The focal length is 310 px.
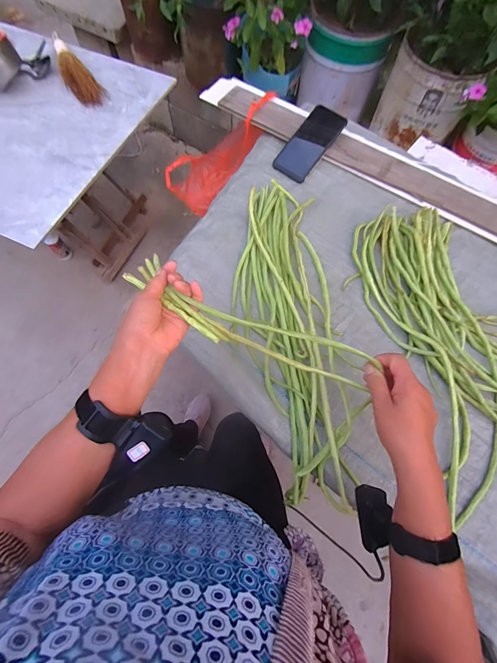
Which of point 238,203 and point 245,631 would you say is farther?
point 238,203

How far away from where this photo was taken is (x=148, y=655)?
184mm

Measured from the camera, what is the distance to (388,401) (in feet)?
1.208

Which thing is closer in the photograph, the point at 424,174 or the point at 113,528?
the point at 113,528

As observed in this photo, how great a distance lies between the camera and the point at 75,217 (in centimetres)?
138.5

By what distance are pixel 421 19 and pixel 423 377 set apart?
1012 mm

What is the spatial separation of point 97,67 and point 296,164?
960mm

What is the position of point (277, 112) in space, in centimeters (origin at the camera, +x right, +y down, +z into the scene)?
(6.6, -50.3, 70.8)

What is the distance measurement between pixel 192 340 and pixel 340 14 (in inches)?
44.74

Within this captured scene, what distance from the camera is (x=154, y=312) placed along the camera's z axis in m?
0.365

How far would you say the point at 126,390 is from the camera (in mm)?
339

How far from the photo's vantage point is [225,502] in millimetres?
434

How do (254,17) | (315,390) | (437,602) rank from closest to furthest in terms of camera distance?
(437,602), (315,390), (254,17)

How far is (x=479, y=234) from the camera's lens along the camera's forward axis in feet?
2.003

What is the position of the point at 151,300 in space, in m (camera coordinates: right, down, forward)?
(-0.117, -0.037, 0.371)

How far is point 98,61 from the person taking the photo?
3.621 feet

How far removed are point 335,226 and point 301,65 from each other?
2.985ft

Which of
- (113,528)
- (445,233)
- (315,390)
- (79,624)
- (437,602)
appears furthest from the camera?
(445,233)

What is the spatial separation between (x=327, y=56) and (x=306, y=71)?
9.4 cm

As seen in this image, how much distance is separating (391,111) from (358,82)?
149 mm

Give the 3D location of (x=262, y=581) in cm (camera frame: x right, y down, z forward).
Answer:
(1.1, 20.3, 25.7)

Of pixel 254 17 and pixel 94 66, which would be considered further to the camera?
pixel 94 66

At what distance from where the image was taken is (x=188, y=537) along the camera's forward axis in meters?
0.287
